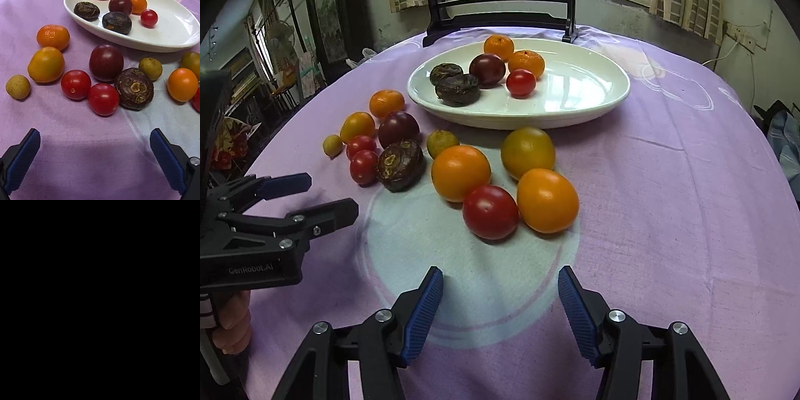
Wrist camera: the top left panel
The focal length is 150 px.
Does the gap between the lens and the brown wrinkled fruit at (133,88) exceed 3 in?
Yes

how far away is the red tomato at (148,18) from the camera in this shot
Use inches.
8.1 in

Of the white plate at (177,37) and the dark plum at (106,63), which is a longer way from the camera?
The white plate

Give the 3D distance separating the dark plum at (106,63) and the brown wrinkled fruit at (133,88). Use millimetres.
37 mm

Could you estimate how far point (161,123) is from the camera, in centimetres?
14.5 cm

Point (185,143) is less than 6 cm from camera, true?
No

